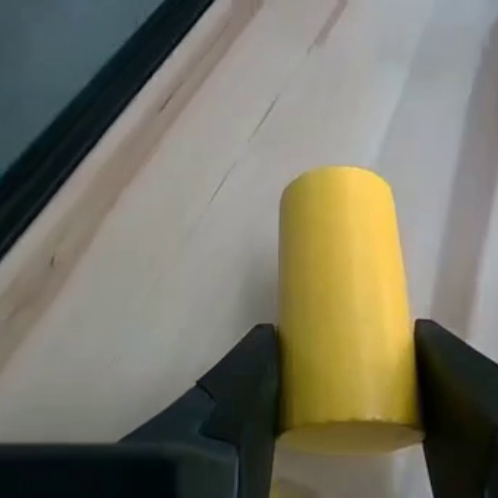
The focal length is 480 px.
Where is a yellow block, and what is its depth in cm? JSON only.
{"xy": [344, 322], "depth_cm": 9.2}
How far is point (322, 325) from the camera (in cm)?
9.2
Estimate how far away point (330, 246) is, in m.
0.10
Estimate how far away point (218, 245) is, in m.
0.15
